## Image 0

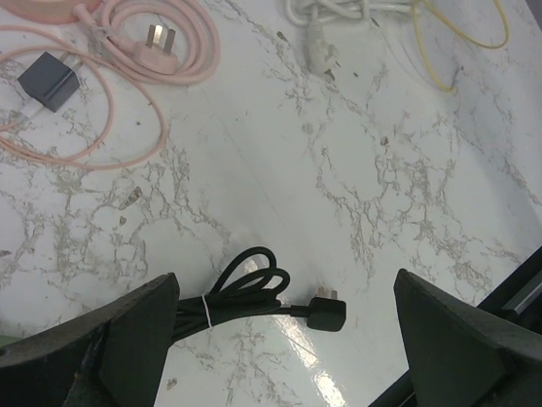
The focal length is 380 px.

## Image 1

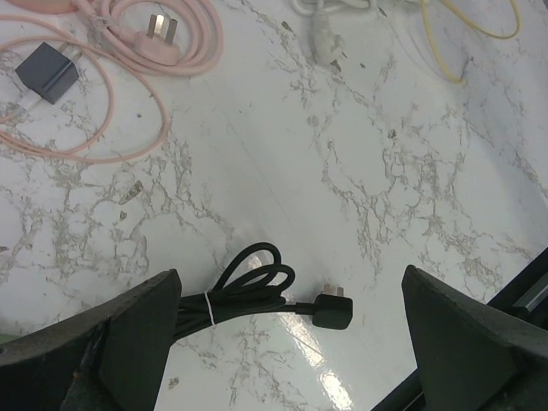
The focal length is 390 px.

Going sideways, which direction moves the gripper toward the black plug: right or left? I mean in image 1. Left.
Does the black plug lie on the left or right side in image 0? Left.
